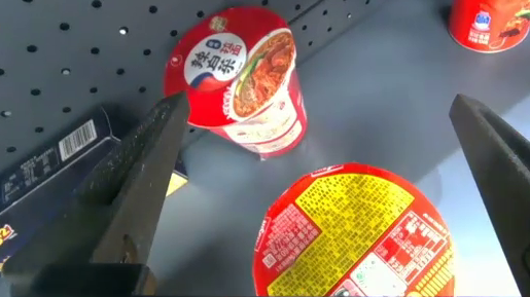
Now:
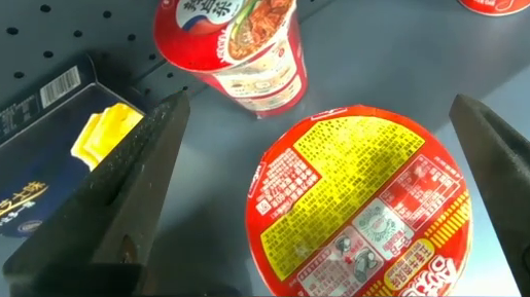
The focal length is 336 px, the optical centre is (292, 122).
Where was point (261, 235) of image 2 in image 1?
[268, 288]
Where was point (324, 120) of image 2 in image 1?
[323, 177]
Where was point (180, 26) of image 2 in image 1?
[188, 82]
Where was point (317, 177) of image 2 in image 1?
[317, 231]
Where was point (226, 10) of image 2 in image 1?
[231, 68]
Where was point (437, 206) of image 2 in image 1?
[427, 260]
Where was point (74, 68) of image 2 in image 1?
[90, 122]
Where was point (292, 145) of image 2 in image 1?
[294, 201]
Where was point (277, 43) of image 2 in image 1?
[278, 99]
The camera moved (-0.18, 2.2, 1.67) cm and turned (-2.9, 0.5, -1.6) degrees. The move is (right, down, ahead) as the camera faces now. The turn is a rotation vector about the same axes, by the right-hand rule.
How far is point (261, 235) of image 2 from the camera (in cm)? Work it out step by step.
In image 1: (268, 288)
Lens distortion: small
Corrected for the turn = (268, 288) rotated by (2.9, -0.5, 1.6) degrees = (261, 267)
Disparity in y = 267 − 235 = 32 px
Pixels from centre = 267 − 122 = 145 px
Depth = (focal length × move down − pixels from centre × move ahead) ÷ disparity = (336 × 2.2 − 145 × 1.67) ÷ 32 = (739.2 − 242.15) ÷ 32 = 497.05 ÷ 32 = 15.5 cm
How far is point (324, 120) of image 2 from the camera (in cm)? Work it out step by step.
In image 1: (323, 177)
Lens distortion: small
Corrected for the turn = (323, 177) rotated by (2.9, -0.5, 1.6) degrees = (319, 160)
Disparity in y = 160 − 120 = 40 px
Pixels from centre = 160 − 122 = 38 px
Depth = (focal length × move down − pixels from centre × move ahead) ÷ disparity = (336 × 2.2 − 38 × 1.67) ÷ 40 = (739.2 − 63.46) ÷ 40 = 675.74 ÷ 40 = 16.9 cm
